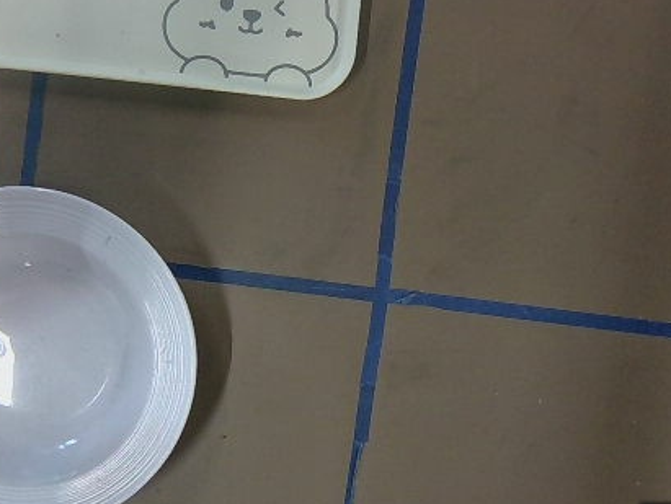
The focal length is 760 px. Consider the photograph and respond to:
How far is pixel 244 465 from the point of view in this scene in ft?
1.696

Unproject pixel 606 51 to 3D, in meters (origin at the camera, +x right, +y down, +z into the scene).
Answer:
(0.180, -0.134, 0.503)

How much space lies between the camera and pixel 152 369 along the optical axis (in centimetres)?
49.2

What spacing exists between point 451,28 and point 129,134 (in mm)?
225

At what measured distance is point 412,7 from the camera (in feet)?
1.648

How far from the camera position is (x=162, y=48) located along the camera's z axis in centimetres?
50.4

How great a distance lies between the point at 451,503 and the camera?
0.517 meters

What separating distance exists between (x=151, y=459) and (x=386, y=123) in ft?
0.879

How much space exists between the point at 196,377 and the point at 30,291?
0.123m

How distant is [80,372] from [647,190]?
398mm

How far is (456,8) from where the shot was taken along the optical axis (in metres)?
0.503

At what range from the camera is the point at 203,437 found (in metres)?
0.516

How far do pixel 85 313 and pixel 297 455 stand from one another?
0.560 ft

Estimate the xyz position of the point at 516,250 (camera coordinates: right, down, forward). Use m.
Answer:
(0.122, -0.001, 0.509)

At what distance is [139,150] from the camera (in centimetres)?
50.9

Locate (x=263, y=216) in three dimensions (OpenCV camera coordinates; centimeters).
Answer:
(-4.8, -2.4, 50.9)

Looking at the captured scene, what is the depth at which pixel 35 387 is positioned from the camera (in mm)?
509

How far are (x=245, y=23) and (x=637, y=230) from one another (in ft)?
0.970
